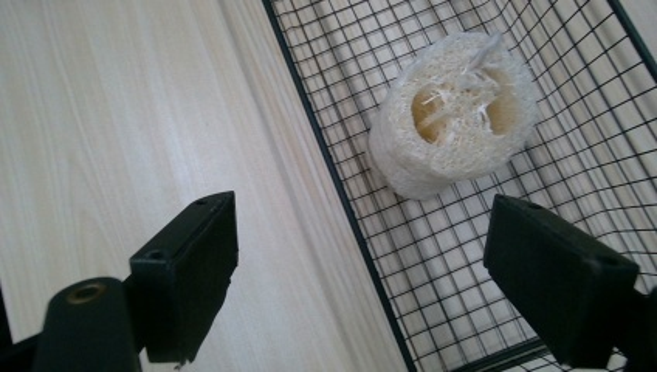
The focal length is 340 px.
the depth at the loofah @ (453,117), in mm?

144 mm

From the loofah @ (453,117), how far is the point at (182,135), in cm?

18.3 cm

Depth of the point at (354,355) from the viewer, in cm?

20.8 cm

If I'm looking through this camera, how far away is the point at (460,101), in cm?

14.3 cm

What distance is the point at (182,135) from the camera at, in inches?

9.4 in

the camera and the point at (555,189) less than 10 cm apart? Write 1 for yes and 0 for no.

0

